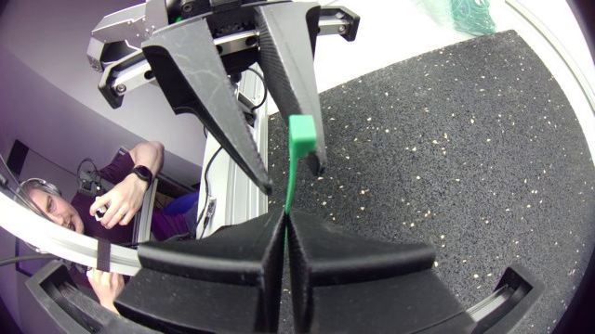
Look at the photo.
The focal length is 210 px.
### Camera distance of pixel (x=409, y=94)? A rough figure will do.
approx. 0.28 m

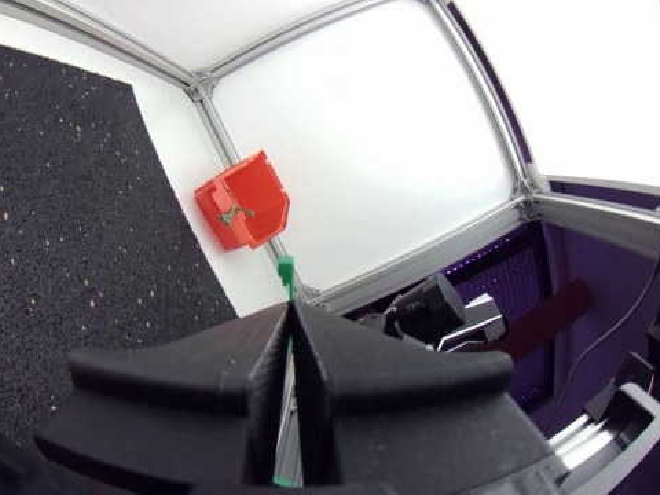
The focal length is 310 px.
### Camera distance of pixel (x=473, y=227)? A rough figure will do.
approx. 0.82 m

